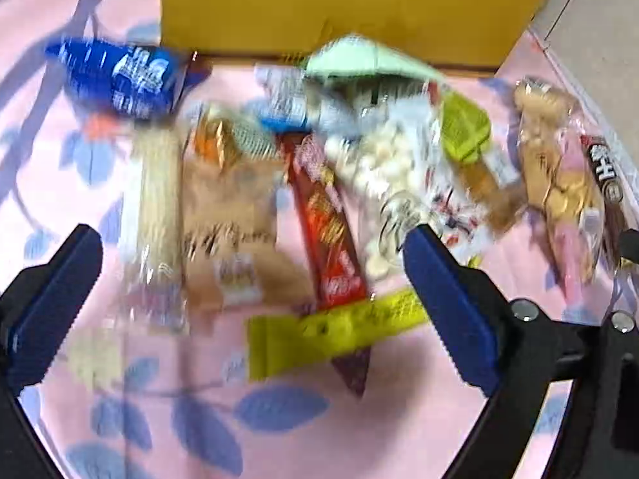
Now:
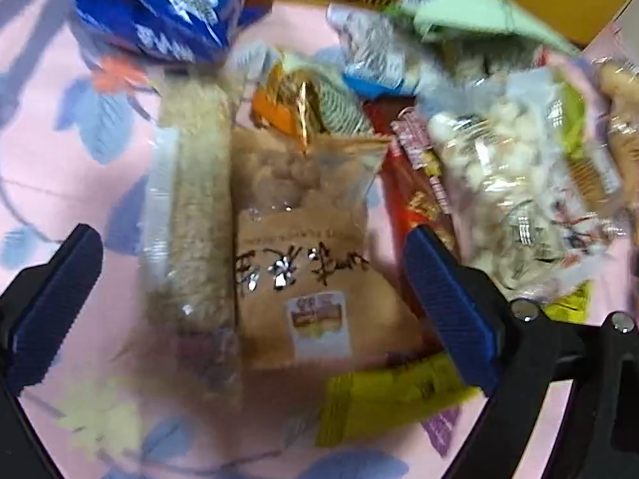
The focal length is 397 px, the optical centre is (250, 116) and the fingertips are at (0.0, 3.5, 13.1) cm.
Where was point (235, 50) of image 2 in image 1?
[183, 104]
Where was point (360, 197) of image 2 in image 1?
[269, 200]
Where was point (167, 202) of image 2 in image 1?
[137, 206]
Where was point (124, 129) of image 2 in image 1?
[108, 163]
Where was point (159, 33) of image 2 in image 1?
[127, 99]
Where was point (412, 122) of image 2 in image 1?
[313, 145]
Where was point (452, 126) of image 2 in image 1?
[340, 145]
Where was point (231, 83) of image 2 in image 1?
[180, 127]
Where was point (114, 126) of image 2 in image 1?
[101, 162]
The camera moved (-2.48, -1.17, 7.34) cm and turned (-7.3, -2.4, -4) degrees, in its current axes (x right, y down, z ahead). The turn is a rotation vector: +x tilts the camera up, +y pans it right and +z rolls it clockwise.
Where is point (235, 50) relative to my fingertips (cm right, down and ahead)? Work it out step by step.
In image 1: (183, 104)
Lens distortion: small
With the camera's turn undone = (183, 104) rotated by (7.3, 2.4, 4) degrees = (202, 49)
Parallax in x = 202 - 235 = -33 px
Pixels from centre = 202 - 250 = -48 px
Depth = (focal length · move right - pixels from centre · move ahead) / parallax = (397 · (-2.48) - (-48) · 7.34) / (-33) = (-984.56 - (-352.32)) / (-33) = -632.24 / (-33) = 19.2 cm
Right of the camera = (x - centre x) · depth / focal length = (235 - 250) · 19.2 / 397 = -0.7 cm
Down from the camera = (y - centre y) · depth / focal length = (50 - 116) · 19.2 / 397 = -3.2 cm
From the fingertips = (right, down, depth) - fingertips = (-0.7, -3.2, 19.2) - (0.0, 3.5, 13.1) = (-0.7, -6.7, 6.1) cm
Would the fingertips close on that exact spot? no
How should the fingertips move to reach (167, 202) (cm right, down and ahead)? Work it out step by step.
In image 1: (137, 206)
Lens distortion: small
With the camera's turn undone = (137, 206) rotated by (7.3, 2.4, 4) degrees = (153, 146)
Parallax in y = 146 - 202 = -56 px
Pixels from centre = 146 - 116 = 30 px
Depth = (focal length · move down - pixels from centre · move ahead) / parallax = (397 · (-1.17) - 30 · 7.34) / (-56) = (-464.49 - 220.2) / (-56) = -684.69 / (-56) = 12.2 cm
Right of the camera = (x - centre x) · depth / focal length = (167 - 250) · 12.2 / 397 = -2.6 cm
Down from the camera = (y - centre y) · depth / focal length = (202 - 116) · 12.2 / 397 = 2.6 cm
From the fingertips = (right, down, depth) - fingertips = (-2.6, 2.6, 12.2) - (0.0, 3.5, 13.1) = (-2.6, -0.9, -0.9) cm
Would the fingertips close on that exact spot? maybe
